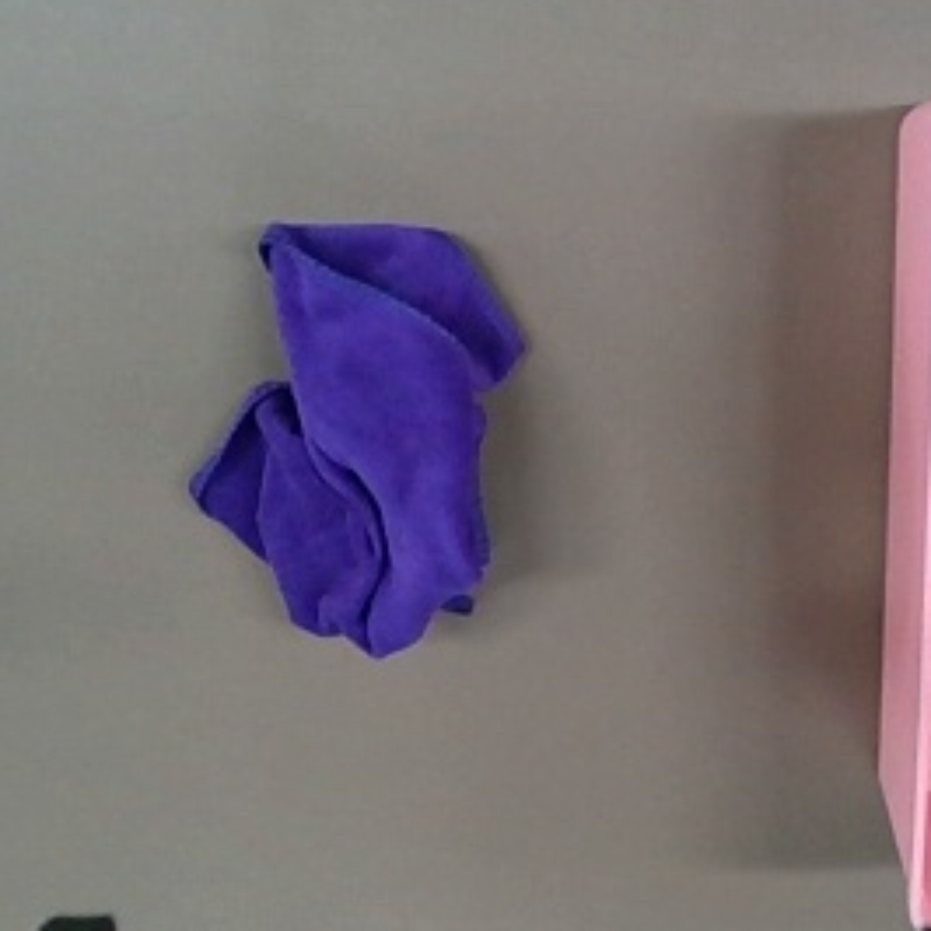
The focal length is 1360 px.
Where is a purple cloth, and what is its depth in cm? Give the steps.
Pixel: (344, 474)
Edges: (310, 627), (424, 230)
Size in pixels = √((424 − 310)² + (627 − 230)²) = 413 px
True size ≈ 16.4 cm
Depth = focal length × true size / size in pixels = 1360 × 16.4 / 413 = 54.0 cm
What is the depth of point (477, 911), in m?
0.614
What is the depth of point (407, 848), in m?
0.605
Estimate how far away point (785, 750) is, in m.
0.598
